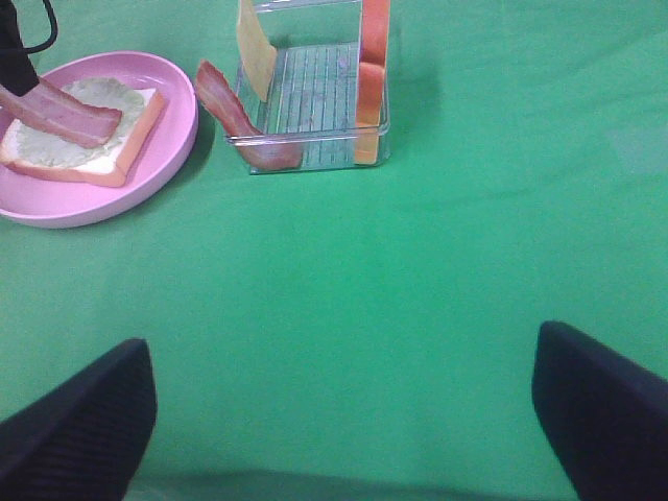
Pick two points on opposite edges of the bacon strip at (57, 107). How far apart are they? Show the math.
Actual size ≈ 3.5 cm
Opposite edges: (48, 132), (64, 92)
Apparent size = √((64 − 48)² + (132 − 92)²) = 43 px
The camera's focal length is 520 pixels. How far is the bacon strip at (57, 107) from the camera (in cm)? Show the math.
Depth = focal length × actual size ÷ apparent size = 520 × 3.5 ÷ 43 = 42.3 cm
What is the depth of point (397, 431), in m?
0.310
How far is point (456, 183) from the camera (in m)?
0.408
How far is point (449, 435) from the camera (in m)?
0.305
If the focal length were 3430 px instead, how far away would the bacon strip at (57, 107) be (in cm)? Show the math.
Depth = focal length × actual size ÷ apparent size = 3430 × 3.5 ÷ 43 = 279.2 cm
